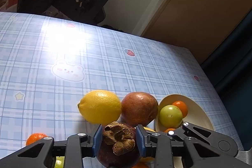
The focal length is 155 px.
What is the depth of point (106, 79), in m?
0.320
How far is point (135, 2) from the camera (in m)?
1.121
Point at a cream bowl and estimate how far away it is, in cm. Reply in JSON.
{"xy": [198, 114], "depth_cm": 34.9}
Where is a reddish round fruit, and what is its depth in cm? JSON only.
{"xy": [139, 109], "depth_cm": 23.4}
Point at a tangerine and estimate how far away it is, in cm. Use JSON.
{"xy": [180, 107], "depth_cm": 31.0}
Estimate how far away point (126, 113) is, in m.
0.240
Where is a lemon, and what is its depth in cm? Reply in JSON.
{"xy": [100, 106], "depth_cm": 21.4}
